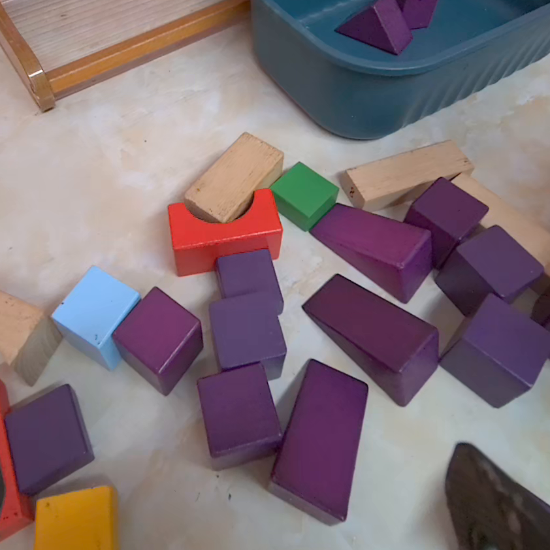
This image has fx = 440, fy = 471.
[request] how wide would u say the purple brick @ [390, 341] is
(Unit: centimeters) Roughly is fine. Leave out the unit.
[reply] 3
[request] distance from camera to the purple brick @ [390, 341], in centimeters? Roughly is fine. Leave out the unit.
[reply] 20
[request] Of the green cube and the light blue block, which has the smaller depth?
[reply] light blue block
